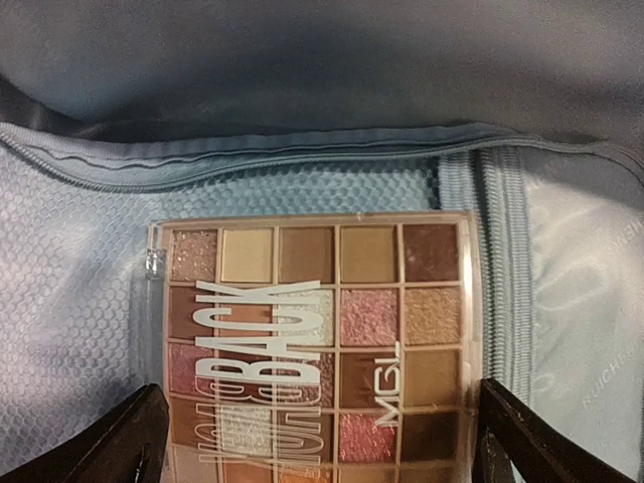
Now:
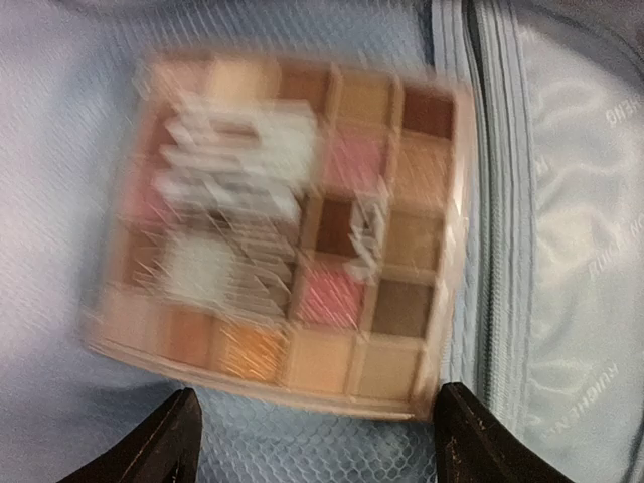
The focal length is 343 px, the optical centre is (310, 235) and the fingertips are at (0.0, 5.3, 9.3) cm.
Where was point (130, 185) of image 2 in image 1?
[167, 363]
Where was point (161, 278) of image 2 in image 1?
[213, 442]
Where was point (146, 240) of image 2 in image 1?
[194, 412]
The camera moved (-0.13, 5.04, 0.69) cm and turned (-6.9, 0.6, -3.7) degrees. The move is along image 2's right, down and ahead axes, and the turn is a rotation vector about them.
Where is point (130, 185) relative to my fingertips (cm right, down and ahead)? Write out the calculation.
Match in image 1: (167, 363)
Lens distortion: too large to triangulate
Depth ≈ 9.1 cm
Right of the camera ≈ -5.4 cm
Down from the camera ≈ -1.5 cm
Offset = (right, down, depth) - fingertips = (-5.4, -1.5, 9.1) - (0.0, 5.3, 9.3) = (-5.4, -6.8, -0.2) cm
If I closed now, would that point be between the fingertips? no
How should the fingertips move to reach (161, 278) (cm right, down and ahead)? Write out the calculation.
Match in image 1: (213, 442)
Lens distortion: too large to triangulate
Depth ≈ 8.9 cm
Right of the camera ≈ -4.2 cm
Down from the camera ≈ 1.2 cm
Offset = (right, down, depth) - fingertips = (-4.2, 1.2, 8.9) - (0.0, 5.3, 9.3) = (-4.2, -4.1, -0.4) cm
If I closed now, would that point be between the fingertips? no
